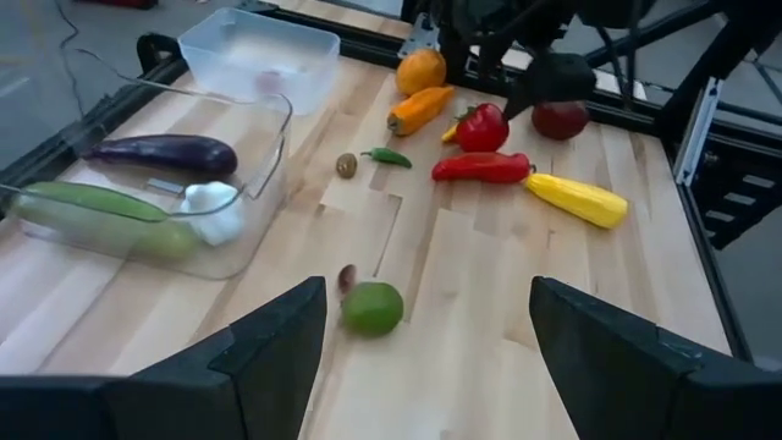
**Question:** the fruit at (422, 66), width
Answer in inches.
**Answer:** Around 2.1 inches.

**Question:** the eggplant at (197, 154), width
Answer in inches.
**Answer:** Around 1.4 inches.

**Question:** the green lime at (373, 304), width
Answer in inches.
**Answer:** Around 2.0 inches.

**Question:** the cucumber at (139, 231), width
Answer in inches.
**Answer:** Around 2.2 inches.

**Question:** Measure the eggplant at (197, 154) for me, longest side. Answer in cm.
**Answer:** Around 14.6 centimetres.

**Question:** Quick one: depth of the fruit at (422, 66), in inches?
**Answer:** Around 22.2 inches.

